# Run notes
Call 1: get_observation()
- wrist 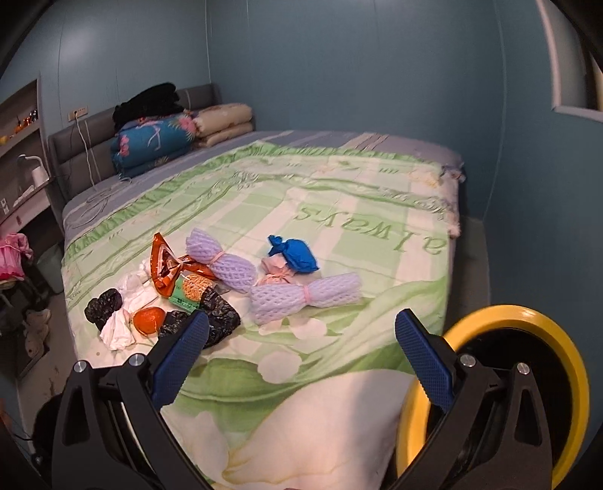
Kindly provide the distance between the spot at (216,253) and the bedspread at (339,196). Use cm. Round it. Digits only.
36

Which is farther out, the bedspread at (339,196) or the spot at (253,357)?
bedspread at (339,196)

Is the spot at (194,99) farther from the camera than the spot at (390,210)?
yes

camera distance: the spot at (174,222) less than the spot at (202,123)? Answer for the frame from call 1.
yes

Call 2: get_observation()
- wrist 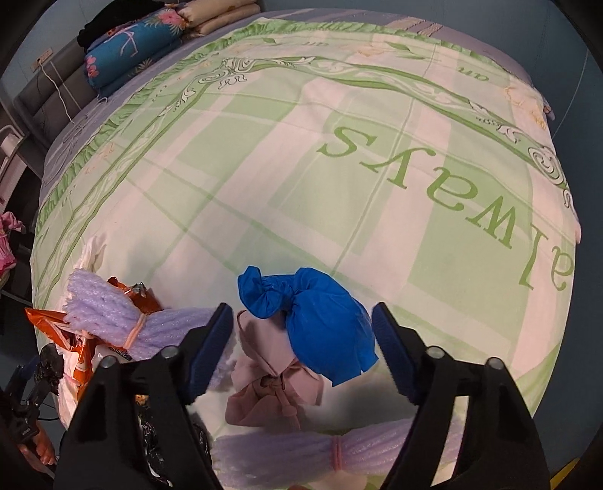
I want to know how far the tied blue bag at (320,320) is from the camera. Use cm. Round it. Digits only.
11

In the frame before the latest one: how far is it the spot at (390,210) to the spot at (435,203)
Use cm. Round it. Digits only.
15

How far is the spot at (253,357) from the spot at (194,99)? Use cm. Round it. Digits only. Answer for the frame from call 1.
251

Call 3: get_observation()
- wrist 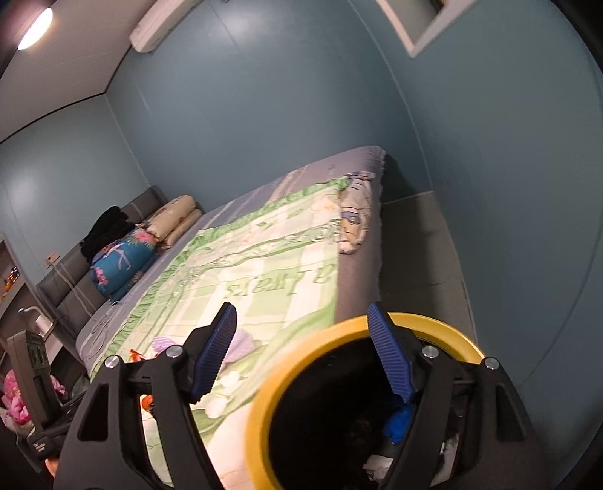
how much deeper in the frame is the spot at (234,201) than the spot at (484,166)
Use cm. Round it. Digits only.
168

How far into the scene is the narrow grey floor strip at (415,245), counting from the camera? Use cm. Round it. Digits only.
115

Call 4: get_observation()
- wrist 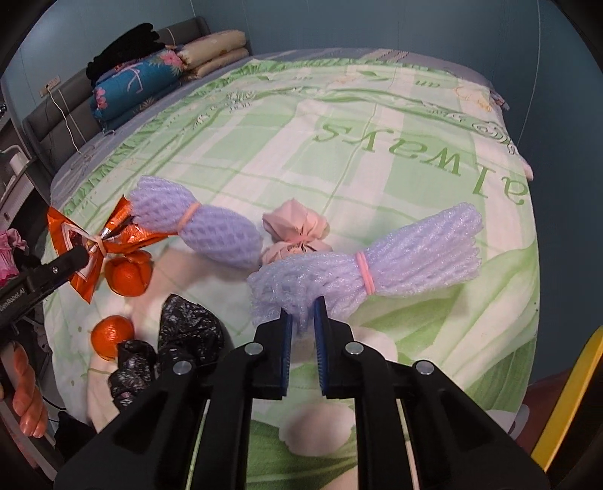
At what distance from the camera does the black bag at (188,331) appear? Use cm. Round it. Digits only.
16

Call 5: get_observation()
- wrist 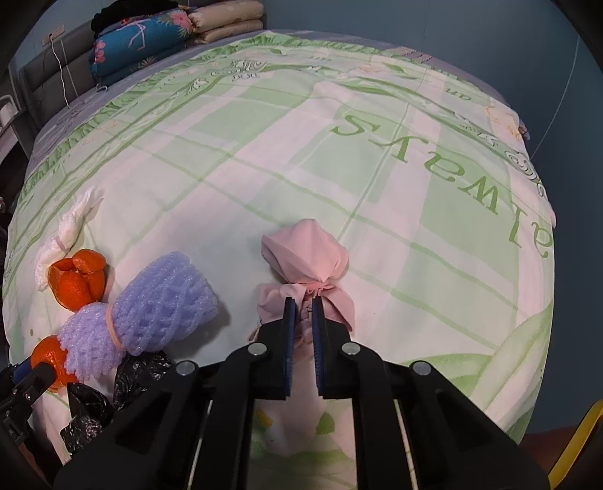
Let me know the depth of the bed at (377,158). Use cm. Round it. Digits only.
22

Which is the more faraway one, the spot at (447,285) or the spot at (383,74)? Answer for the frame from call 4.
spot at (383,74)

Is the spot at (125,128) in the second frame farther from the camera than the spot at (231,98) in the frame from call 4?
no

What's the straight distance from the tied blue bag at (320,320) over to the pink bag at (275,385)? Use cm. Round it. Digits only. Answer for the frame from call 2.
6

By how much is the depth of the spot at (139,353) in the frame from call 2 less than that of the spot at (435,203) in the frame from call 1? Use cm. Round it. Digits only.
42

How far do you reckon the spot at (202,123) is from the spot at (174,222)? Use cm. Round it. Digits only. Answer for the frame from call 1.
132

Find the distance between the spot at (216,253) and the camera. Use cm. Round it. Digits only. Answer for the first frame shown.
34

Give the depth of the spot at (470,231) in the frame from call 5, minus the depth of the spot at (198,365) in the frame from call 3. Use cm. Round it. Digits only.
10

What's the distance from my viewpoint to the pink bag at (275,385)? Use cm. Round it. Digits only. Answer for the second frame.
13

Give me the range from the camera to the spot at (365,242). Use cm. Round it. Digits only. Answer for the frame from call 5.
17

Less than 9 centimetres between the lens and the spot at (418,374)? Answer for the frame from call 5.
yes

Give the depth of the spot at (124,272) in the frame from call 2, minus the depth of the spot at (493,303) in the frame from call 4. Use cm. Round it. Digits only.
6

